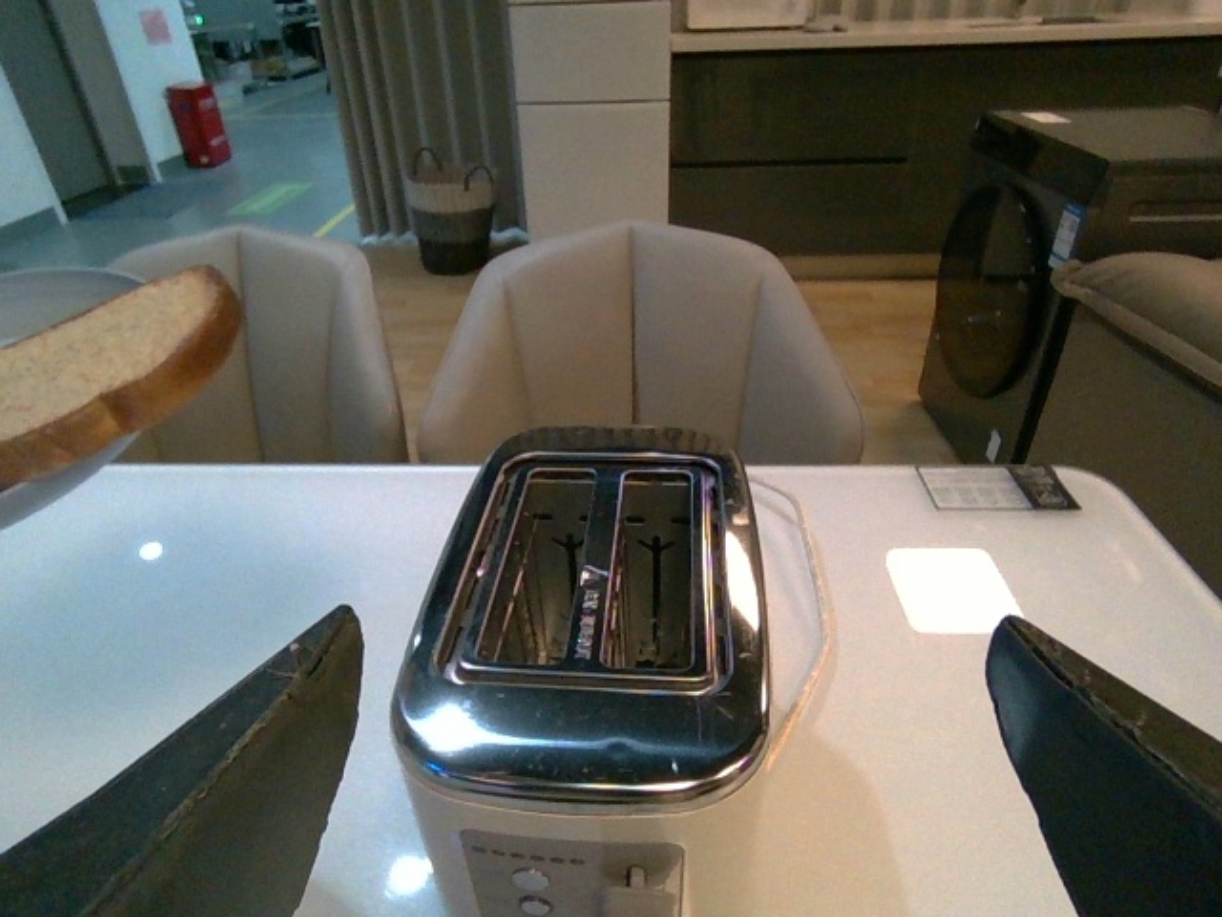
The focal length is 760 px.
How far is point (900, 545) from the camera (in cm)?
66.5
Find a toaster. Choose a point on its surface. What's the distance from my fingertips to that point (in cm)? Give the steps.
Where the fingertips would meet: pixel (671, 638), depth ≈ 10.0 cm
Toaster: pixel (579, 707), depth ≈ 28.5 cm
Ahead = object depth − fingertip depth = 28.5 − 10.0 = 18.5 cm
Right of the fingertips ≈ -2.0 cm
Down from the fingertips ≈ 6.7 cm
Distance = √(ahead² + right² + down²) = √(18.5² + (-2.0)² + 6.7²) = 19.8 cm
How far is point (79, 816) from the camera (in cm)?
6.4
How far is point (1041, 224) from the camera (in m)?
1.684
